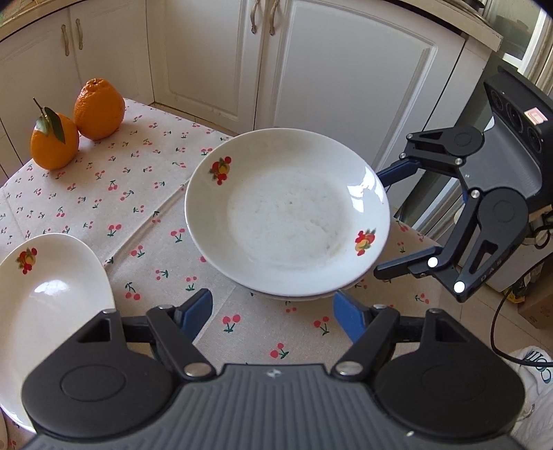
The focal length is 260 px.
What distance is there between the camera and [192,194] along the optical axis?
20.3 centimetres

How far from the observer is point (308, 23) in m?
0.57

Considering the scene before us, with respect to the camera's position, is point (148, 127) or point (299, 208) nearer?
point (299, 208)

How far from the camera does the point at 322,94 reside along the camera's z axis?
74.8 cm

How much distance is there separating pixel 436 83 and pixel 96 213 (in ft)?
2.68

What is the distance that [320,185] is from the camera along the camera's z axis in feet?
0.83

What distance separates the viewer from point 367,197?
228 millimetres

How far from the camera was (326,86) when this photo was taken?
28.38 inches

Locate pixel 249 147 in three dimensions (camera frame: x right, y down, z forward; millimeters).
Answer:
(-24, -84, 246)

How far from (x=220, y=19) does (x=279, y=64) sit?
28.8 cm

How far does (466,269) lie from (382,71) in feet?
2.30

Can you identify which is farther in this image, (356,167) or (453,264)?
(356,167)

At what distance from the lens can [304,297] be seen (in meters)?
0.16

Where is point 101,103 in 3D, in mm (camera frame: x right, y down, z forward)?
(-234, -176, 261)

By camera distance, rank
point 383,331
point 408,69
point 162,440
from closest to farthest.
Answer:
point 162,440
point 383,331
point 408,69

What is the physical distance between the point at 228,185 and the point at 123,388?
0.21 m

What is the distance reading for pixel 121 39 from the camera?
72.6 centimetres

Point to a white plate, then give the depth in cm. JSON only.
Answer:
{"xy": [287, 215], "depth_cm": 24.0}
